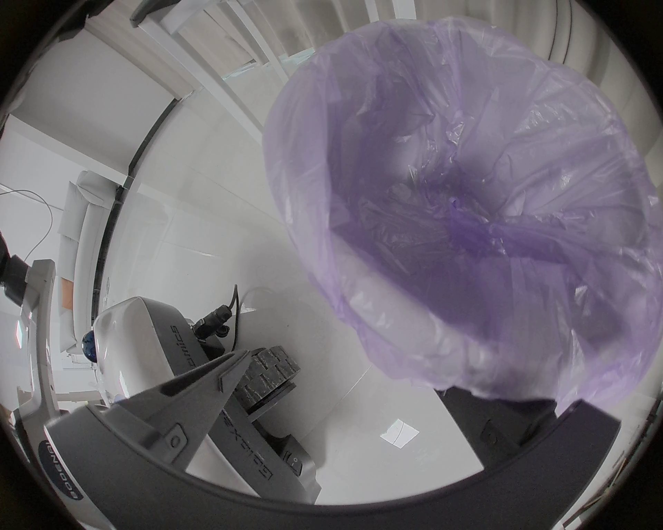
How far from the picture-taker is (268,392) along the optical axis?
0.565 ft

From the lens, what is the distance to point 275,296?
0.32 metres

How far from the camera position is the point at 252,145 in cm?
43.2

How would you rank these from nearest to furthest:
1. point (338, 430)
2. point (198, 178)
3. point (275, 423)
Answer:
1. point (338, 430)
2. point (275, 423)
3. point (198, 178)

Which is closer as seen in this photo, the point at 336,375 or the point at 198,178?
the point at 336,375

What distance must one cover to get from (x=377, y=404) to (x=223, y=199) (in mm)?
576

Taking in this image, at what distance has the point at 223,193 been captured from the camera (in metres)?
0.43

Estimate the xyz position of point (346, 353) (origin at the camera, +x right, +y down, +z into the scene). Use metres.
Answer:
(0.024, 0.137, 0.263)

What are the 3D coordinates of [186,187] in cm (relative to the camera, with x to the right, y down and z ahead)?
(-54.1, -29.4, 52.1)

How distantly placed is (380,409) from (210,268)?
0.47 meters

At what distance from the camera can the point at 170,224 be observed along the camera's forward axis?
51.4cm

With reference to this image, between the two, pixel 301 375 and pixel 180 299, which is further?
pixel 180 299

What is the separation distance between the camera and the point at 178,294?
0.43 meters

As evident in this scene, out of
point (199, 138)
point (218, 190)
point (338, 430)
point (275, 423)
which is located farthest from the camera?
point (199, 138)

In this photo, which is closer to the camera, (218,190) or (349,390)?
(349,390)

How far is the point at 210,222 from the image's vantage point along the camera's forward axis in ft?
1.40

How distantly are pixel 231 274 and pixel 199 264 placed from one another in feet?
0.47

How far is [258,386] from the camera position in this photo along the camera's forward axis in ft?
0.56

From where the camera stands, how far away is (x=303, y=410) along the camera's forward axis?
0.27 metres

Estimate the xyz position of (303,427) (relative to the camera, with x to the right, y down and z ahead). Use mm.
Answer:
(-51, 303, 262)

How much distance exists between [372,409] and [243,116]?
0.59 m

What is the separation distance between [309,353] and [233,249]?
279mm

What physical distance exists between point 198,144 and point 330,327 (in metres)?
0.92
